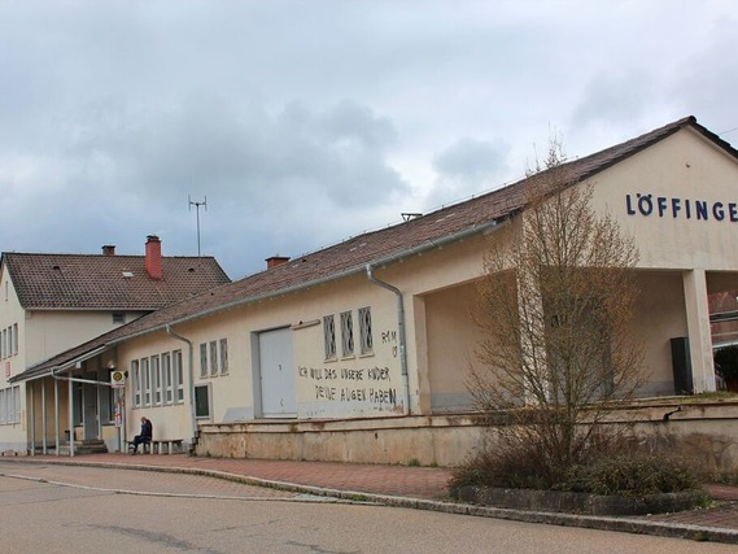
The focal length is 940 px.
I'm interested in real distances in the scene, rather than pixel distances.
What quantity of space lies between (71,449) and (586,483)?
28.0m

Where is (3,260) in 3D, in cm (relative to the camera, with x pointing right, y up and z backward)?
(-1716, 79, -4392)

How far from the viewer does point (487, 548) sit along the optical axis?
30.2 feet

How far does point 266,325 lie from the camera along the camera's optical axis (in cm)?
2492

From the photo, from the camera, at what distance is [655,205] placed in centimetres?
1839

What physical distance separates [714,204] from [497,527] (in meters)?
11.4

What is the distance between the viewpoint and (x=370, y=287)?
2047 cm

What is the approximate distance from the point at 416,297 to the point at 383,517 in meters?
7.68

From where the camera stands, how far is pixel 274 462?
2083cm

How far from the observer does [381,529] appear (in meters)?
10.8

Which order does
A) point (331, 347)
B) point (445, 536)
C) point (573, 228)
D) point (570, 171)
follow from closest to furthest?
1. point (445, 536)
2. point (573, 228)
3. point (570, 171)
4. point (331, 347)

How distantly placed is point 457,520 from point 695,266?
10.1 m

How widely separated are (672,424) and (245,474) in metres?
8.96

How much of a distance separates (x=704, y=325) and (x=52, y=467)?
19.4m

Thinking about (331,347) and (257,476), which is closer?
(257,476)

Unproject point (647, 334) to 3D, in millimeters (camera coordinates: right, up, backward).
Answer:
(6361, -1302, -21339)

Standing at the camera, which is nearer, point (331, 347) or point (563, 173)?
point (563, 173)

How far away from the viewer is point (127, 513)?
13.8m

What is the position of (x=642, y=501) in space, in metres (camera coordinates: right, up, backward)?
(3.00, -2.46, -10.26)

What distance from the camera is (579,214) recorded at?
12.3m

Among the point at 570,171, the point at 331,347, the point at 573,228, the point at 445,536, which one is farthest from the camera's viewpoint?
the point at 331,347

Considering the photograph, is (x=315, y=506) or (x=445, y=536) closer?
(x=445, y=536)

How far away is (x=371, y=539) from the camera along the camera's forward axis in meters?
10.2
